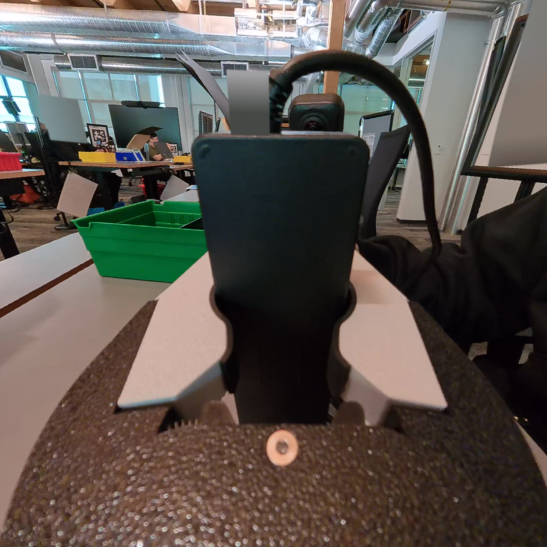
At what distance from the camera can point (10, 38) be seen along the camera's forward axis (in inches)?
194.87

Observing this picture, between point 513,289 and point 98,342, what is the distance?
498 millimetres

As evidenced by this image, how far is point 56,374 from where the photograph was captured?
0.895ft

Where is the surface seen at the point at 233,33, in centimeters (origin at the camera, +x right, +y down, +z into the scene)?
(-67.7, -421.2, 451.0)

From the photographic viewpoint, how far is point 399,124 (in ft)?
14.203

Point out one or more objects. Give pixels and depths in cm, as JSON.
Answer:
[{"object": "green bin", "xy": [136, 246], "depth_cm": 42.5}, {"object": "black USB hub", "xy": [279, 212], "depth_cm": 7.4}, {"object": "grey table", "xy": [43, 296], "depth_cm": 41.2}]

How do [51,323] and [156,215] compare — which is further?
[156,215]

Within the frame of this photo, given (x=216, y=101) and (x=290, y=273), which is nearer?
(x=290, y=273)

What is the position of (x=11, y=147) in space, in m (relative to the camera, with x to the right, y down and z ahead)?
(-4.070, -1.977, 4.201)

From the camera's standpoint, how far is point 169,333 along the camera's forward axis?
8.1 centimetres

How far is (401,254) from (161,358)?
32.1 cm

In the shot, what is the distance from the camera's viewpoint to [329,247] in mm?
78

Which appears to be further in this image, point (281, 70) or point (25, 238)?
point (25, 238)

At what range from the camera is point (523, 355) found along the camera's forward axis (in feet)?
1.202

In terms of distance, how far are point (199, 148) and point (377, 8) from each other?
4116 millimetres

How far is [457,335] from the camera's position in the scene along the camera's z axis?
0.335 meters

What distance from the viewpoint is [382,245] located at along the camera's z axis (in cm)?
32.7

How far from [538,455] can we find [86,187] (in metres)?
3.778
